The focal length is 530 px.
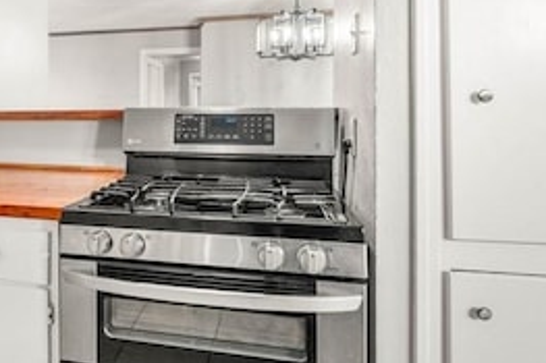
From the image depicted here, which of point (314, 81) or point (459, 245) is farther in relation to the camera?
point (314, 81)

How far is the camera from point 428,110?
130 centimetres

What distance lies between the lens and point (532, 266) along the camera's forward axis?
131 cm

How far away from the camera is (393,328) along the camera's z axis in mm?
1373

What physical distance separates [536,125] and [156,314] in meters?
0.96

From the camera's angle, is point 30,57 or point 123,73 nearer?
point 30,57

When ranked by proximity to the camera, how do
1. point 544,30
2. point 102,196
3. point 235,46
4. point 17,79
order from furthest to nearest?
point 235,46
point 17,79
point 102,196
point 544,30

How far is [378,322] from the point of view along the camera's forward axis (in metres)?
1.37

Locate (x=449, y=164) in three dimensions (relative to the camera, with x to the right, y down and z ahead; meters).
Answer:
(0.36, -0.05, 1.30)

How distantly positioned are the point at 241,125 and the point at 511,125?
92 cm

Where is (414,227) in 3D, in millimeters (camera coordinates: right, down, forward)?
(293, 95, 1338)

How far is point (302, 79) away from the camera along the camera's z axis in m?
5.71

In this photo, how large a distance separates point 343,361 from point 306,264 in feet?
0.81

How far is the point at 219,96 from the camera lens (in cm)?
576

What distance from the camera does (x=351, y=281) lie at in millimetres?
1327

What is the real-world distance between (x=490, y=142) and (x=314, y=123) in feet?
2.50

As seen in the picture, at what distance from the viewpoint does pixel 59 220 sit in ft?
4.52

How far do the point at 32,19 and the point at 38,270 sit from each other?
191 centimetres

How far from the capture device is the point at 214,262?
1.32 m

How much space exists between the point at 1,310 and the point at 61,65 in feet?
17.8

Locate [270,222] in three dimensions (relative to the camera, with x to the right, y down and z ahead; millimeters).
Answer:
(-24, 93, 1308)

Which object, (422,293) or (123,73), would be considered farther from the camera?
(123,73)

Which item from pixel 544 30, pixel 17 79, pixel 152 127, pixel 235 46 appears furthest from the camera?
pixel 235 46
